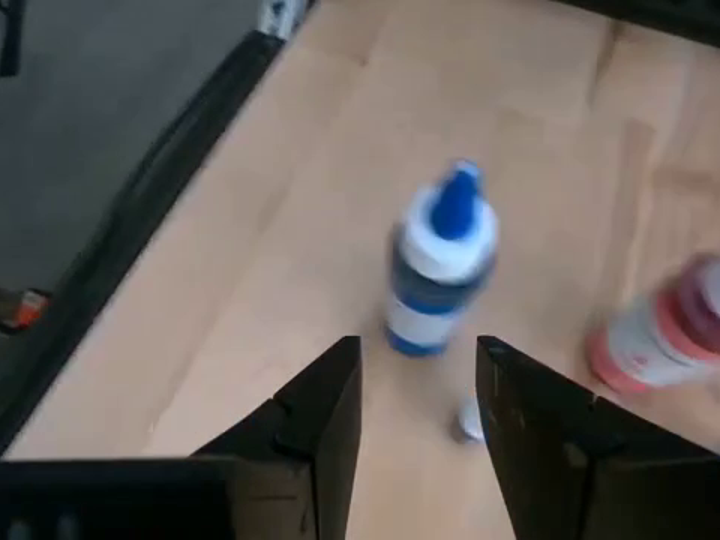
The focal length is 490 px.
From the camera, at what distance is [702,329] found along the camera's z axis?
0.15 metres

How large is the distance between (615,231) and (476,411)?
125 mm

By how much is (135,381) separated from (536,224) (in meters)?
0.21

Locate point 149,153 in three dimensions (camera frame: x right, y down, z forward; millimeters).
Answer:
(-115, -63, 267)

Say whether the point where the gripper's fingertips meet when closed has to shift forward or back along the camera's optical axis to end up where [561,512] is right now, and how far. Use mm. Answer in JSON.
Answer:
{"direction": "back", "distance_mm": 43}

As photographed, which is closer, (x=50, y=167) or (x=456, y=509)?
(x=456, y=509)

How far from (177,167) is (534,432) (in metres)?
0.24

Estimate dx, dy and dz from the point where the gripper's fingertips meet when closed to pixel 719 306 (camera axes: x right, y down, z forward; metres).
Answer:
(0.094, -0.008, 0.033)

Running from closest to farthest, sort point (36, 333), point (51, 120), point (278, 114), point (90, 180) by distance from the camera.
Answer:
point (36, 333) < point (278, 114) < point (90, 180) < point (51, 120)

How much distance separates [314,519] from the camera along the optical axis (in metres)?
0.06

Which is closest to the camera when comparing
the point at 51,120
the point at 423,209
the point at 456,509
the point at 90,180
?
the point at 423,209

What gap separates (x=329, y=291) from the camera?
0.23 metres

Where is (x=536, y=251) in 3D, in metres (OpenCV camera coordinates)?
(0.090, -0.009, 0.243)

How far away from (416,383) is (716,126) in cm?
23.8

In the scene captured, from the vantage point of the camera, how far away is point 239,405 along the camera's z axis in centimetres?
21.2

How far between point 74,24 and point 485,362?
179.0cm

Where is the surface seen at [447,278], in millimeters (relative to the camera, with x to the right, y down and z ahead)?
(27, 3, 148)

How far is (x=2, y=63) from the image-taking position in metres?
1.39

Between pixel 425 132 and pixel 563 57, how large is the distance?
0.361ft

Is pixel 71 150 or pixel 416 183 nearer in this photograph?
pixel 416 183

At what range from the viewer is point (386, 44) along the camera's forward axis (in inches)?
11.94

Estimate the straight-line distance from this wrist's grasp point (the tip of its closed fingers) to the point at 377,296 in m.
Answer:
0.12

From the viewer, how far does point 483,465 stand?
0.20 metres

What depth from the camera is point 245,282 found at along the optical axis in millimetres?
236

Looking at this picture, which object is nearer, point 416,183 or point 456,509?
point 456,509

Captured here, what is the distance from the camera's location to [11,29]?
4.760ft

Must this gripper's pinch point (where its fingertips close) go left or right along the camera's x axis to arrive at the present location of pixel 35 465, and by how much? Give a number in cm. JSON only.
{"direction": "left", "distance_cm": 3.9}
